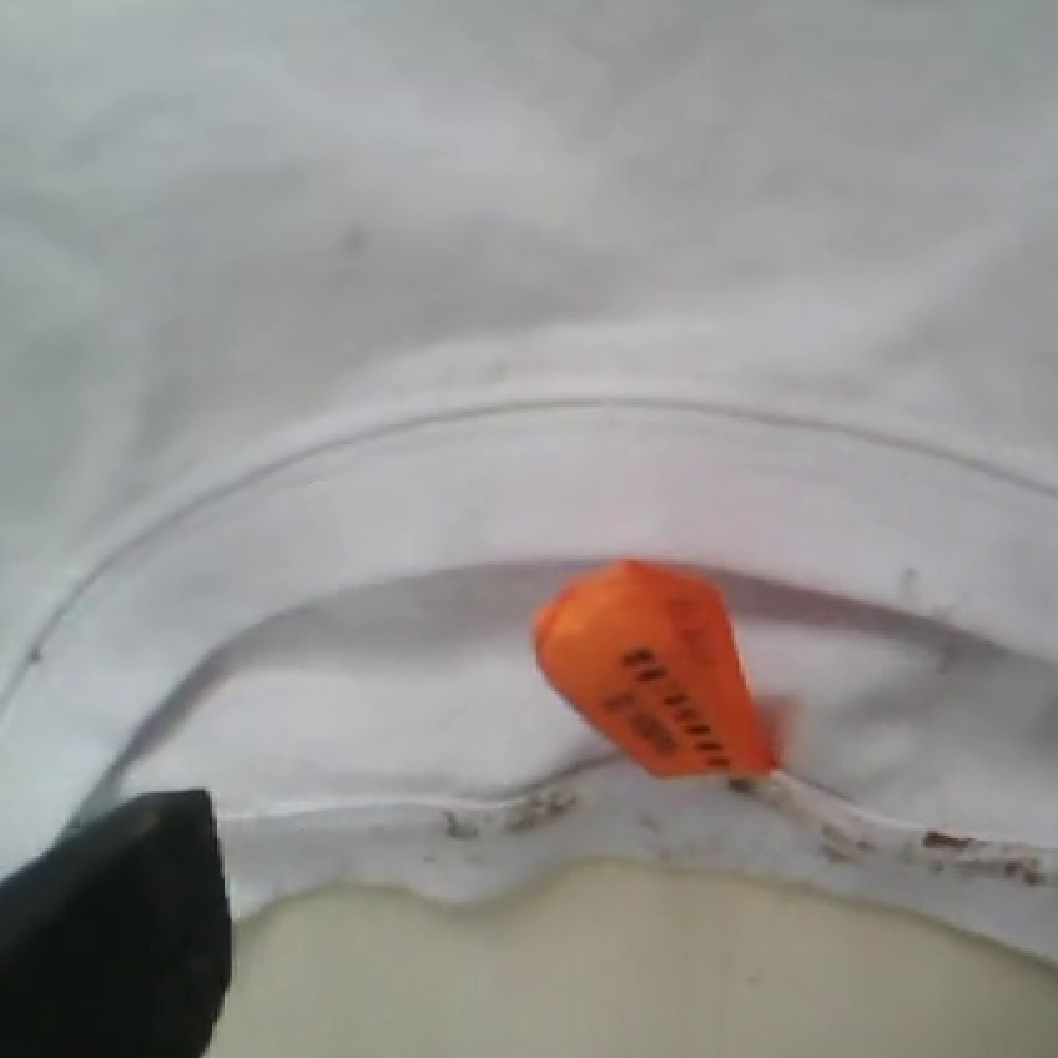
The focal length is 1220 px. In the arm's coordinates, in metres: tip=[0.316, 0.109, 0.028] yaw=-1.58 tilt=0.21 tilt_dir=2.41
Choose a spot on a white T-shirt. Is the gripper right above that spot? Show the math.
White T-shirt: at (699, 248)
Where the gripper would land: (743, 690)
Error right in the picture ≈ -0.008 m
Error up in the picture ≈ 0.047 m
Picture right, in the arm's axes = (cos(yaw), sin(yaw)) = (cos(-1.58), sin(-1.58)) = (-0.009, -1.000)
Picture up, in the arm's axes = (-sin(yaw), cos(yaw)) = (1.000, -0.009)
Move = error right * picture right + error up * picture up = -0.008 * (-0.009, -1.000) + 0.047 * (1.000, -0.009) = (0.047, 0.008) m
New position = tip + move = (0.316, 0.109) + (0.047, 0.008) = (0.363, 0.117) m
Length of the move = sqrt(0.047^2 + 0.008^2) = 0.048 m
Lined up (within 0.02 m)? 0.048 >= 0.02, so no
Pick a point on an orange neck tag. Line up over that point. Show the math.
Orange neck tag: at (652, 669)
Where the gripper would land: (743, 690)
Error right in the picture ≈ -0.009 m
Error up in the picture ≈ 0.011 m
Picture right, in the arm's axes = (cos(yaw), sin(yaw)) = (cos(-1.58), sin(-1.58)) = (-0.009, -1.000)
Picture up, in the arm's axes = (-sin(yaw), cos(yaw)) = (1.000, -0.009)
Move = error right * picture right + error up * picture up = -0.009 * (-0.009, -1.000) + 0.011 * (1.000, -0.009) = (0.011, 0.009) m
New position = tip + move = (0.316, 0.109) + (0.011, 0.009) = (0.327, 0.118) m
Length of the move = sqrt(0.011^2 + 0.009^2) = 0.014 m
Lined up to begin with (within 0.02 m)? 0.014 < 0.02, so yes
